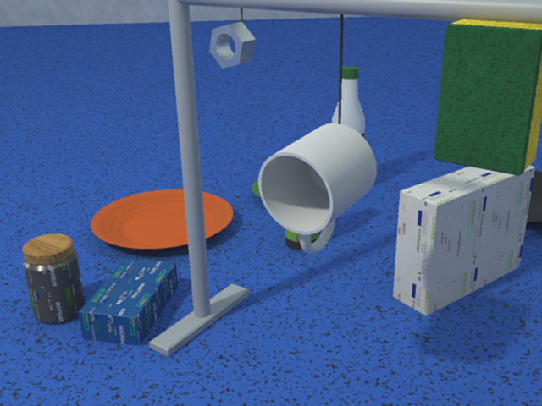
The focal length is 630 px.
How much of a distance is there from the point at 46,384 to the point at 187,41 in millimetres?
407

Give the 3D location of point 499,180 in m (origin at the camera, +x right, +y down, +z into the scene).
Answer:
(0.293, -0.029, 0.808)

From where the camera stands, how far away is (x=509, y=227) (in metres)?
0.86

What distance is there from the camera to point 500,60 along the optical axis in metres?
0.45

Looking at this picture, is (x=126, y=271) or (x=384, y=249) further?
(x=384, y=249)

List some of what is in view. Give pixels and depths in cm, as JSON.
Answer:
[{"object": "nut", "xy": [223, 45], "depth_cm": 62.3}, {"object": "jar", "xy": [53, 278], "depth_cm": 77.5}, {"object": "sponge", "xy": [490, 96], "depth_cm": 46.2}, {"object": "mug", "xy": [305, 188], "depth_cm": 61.5}]

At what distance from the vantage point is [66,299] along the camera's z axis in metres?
0.79

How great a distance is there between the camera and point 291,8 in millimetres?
566

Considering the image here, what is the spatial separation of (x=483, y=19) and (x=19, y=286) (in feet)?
2.34

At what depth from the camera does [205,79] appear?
2110 mm

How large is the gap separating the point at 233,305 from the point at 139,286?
0.409 feet

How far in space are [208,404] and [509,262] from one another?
48.1cm

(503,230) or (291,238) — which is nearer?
(503,230)

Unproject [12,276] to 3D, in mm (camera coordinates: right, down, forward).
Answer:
(-379, 107, 921)

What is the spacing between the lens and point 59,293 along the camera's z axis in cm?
78.5

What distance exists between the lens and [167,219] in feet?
3.54

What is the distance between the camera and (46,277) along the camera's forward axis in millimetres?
772

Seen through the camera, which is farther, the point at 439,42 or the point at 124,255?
the point at 439,42
